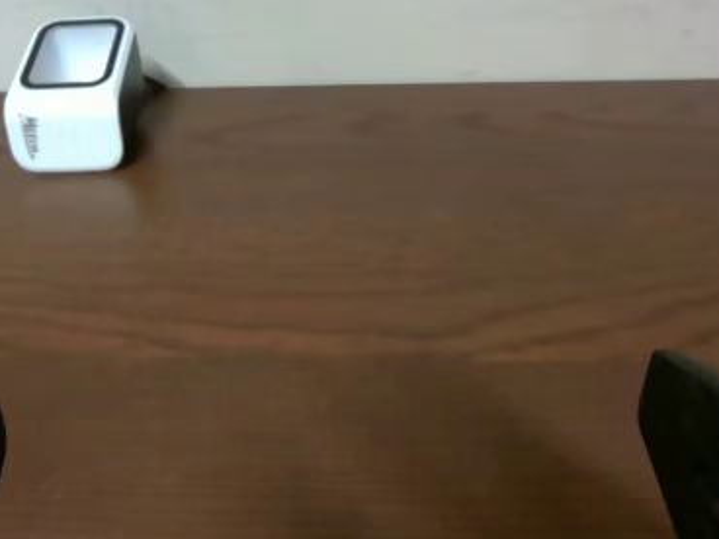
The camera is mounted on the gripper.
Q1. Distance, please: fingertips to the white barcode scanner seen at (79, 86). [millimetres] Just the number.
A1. 429

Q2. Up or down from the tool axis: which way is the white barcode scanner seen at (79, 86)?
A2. down

